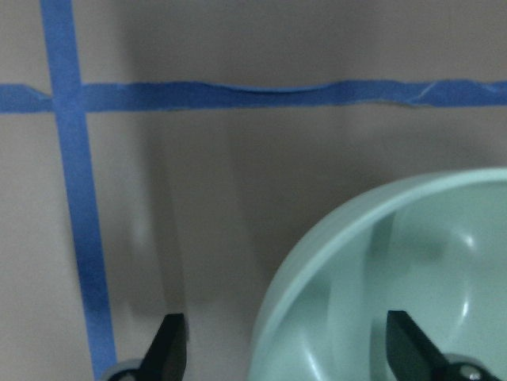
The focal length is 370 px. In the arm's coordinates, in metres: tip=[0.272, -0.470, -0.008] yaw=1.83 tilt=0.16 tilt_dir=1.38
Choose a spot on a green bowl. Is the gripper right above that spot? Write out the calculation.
Green bowl: pixel (416, 245)
Spot straight below the gripper: (284, 323)
Gap right in the picture ≈ 0.054 m
Gap up in the picture ≈ 0.035 m
Picture right, in the arm's axes = (cos(yaw), sin(yaw)) = (cos(1.83), sin(1.83)) = (-0.256, 0.967)
Picture up, in the arm's axes = (-sin(yaw), cos(yaw)) = (-0.967, -0.256)
Move = gap right * picture right + gap up * picture up = 0.054 * (-0.256, 0.967) + 0.035 * (-0.967, -0.256) = (-0.048, 0.043) m
New position = tip + move = (0.272, -0.470) + (-0.048, 0.043) = (0.224, -0.427) m
Length of the move = sqrt((-0.048)^2 + 0.043^2) = 0.064 m
Lined up (within 0.02 m)? 0.064 >= 0.02, so no
